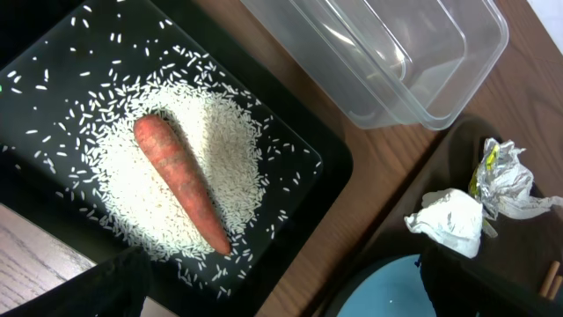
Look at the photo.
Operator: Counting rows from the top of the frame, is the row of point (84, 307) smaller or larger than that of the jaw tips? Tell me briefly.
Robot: The row number is larger for point (84, 307).
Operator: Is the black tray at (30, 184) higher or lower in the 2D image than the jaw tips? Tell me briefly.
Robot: In the 2D image, the black tray at (30, 184) appears higher than the jaw tips.
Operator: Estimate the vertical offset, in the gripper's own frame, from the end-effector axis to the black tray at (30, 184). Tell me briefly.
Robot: You'd move 4 cm down.
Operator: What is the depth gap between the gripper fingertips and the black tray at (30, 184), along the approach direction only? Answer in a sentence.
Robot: Along the gripper's pointing direction, the black tray at (30, 184) lies ahead of the fingertips by 11 cm.
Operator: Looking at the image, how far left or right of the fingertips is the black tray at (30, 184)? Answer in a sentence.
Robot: Relative to the jaws, the side-to-side position of the black tray at (30, 184) is 19 cm to the left.
